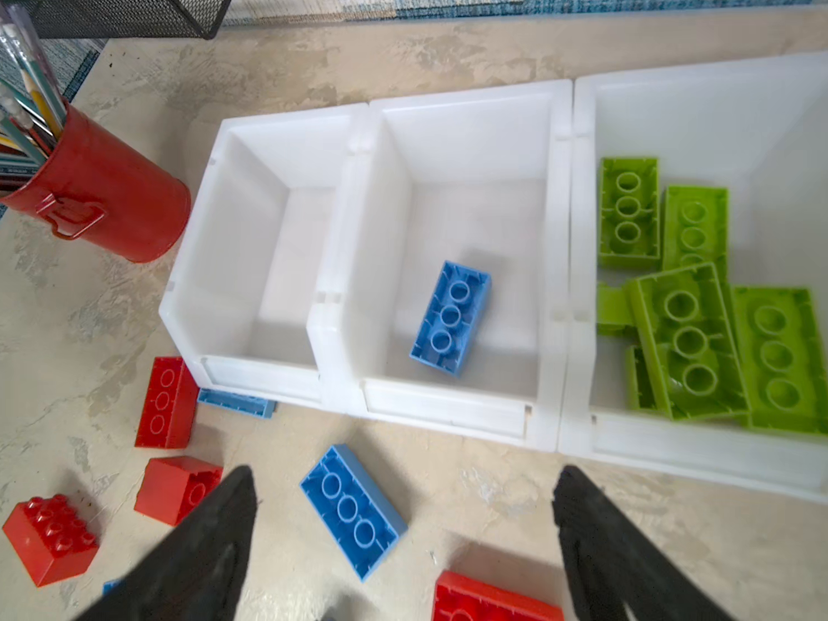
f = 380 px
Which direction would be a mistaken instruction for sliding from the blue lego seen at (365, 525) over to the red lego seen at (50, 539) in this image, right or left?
right
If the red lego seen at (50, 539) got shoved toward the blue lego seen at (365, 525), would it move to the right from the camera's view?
yes
